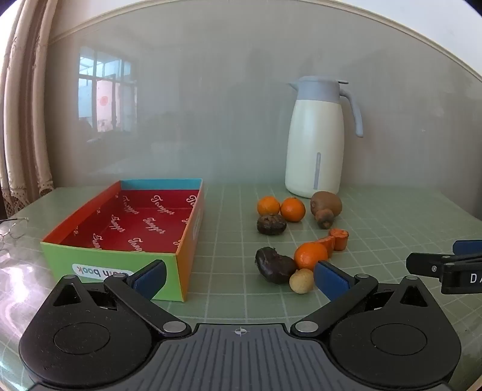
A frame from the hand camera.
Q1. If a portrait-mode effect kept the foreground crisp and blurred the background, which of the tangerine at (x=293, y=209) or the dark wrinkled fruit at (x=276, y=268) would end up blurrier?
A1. the tangerine

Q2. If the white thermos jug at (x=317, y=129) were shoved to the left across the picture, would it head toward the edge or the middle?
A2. the middle

